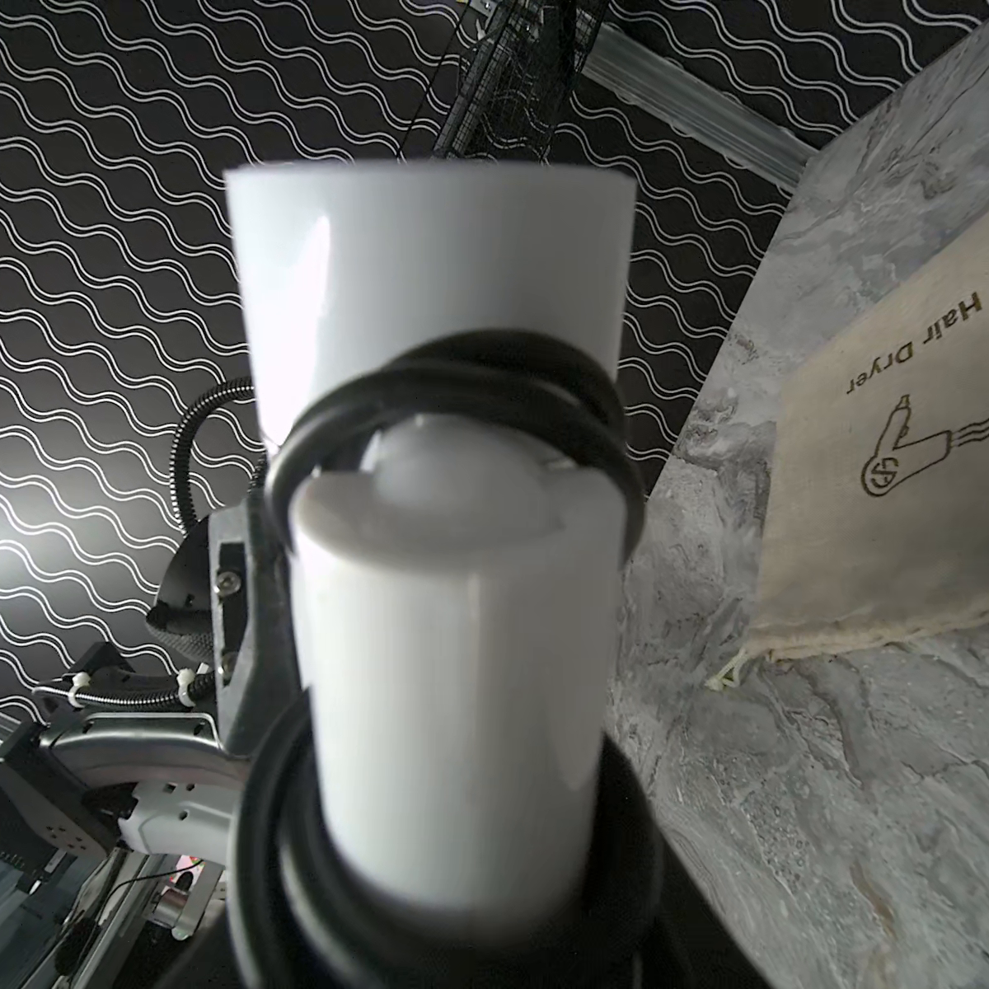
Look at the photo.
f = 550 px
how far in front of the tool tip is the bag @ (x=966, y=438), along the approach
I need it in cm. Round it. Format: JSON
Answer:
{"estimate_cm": 21}
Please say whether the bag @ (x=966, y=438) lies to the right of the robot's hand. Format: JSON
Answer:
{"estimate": true}
